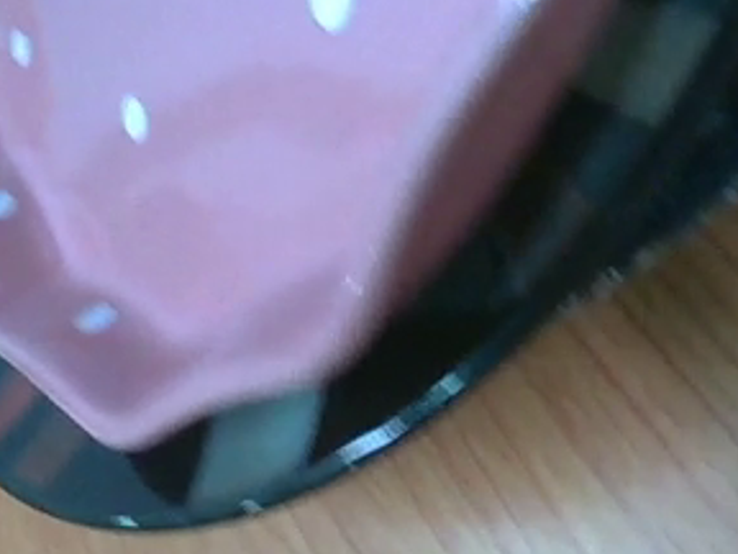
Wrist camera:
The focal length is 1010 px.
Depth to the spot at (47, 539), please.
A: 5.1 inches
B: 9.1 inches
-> B
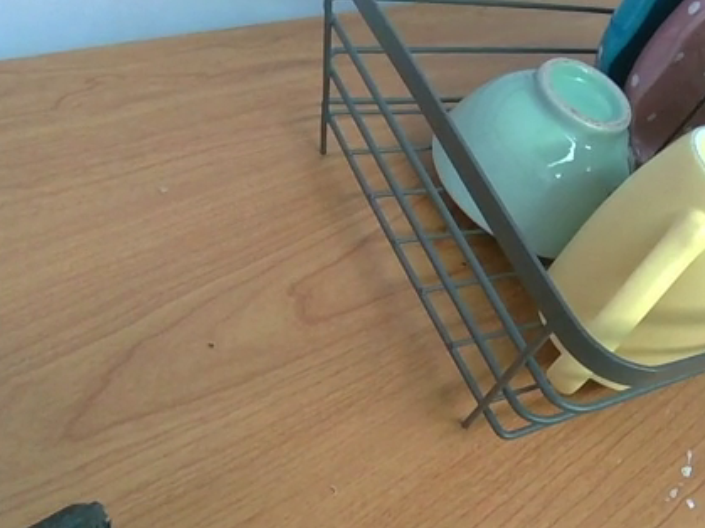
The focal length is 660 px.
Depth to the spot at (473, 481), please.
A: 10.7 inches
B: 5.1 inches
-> A
